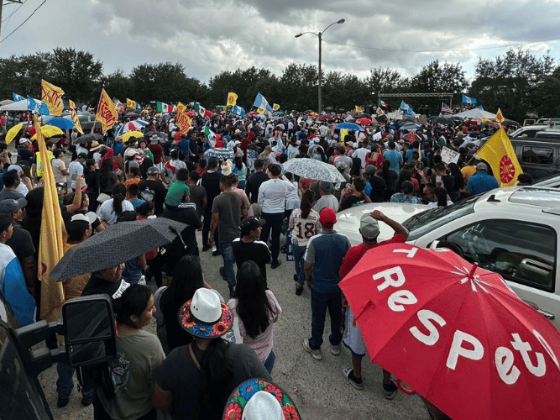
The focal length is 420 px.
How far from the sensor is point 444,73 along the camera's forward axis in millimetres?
53803

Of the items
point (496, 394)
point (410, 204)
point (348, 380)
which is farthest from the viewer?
point (410, 204)

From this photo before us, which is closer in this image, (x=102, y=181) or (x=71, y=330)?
(x=71, y=330)

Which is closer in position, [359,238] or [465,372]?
[465,372]

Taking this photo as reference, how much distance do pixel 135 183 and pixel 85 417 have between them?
355 centimetres

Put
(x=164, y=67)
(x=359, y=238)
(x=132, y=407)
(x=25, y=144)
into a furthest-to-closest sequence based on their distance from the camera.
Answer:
(x=164, y=67) > (x=25, y=144) > (x=359, y=238) > (x=132, y=407)

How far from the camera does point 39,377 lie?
415cm

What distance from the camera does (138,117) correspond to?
2810 cm

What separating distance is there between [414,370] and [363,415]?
2131 mm

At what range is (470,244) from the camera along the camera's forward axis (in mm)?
4148

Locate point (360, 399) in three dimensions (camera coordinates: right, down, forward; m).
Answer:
(0.75, 1.78, 4.04)

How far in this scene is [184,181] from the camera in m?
6.13

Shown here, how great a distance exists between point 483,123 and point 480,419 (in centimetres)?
2964

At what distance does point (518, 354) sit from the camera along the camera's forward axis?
1.92 metres

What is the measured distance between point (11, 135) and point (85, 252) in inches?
350

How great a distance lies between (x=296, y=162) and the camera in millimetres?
7032

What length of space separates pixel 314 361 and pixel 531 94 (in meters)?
53.1

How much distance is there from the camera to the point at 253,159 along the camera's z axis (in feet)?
40.4

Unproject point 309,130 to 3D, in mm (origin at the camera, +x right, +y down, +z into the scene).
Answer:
(1444, -4010, 21546)

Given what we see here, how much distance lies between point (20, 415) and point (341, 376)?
333cm

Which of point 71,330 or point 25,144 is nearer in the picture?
point 71,330

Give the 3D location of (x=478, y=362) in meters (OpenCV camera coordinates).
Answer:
(0.86, 0.66, 1.91)

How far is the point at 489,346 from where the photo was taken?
1.91 metres
